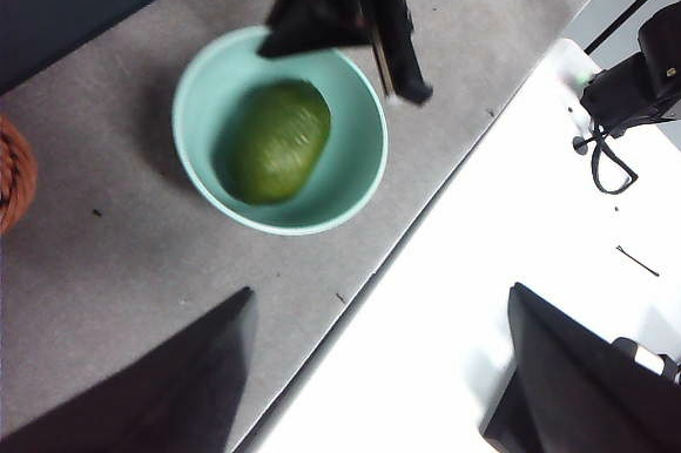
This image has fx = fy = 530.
Q: Assuming grippers parked at each side edge of the image and the closer one picks things up, will the right gripper pick up the wicker basket at 17,159?
A: no
Q: If the gripper's lateral error is its position minus the green avocado's, with rightward positive in the camera view, is that error positive or negative?
A: positive
Q: If something struck the bowl at 226,72 on its left as seen in the photo, would the bowl at 226,72 move toward the edge or the middle of the frame?
A: the middle
Q: If the wicker basket at 17,159 gets towed away from the middle of the image, which side goes last, right or left?
A: right
Q: If this image were projected onto a see-through screen, is the bowl at 226,72 on the right or left for viewers behind the screen?
A: right
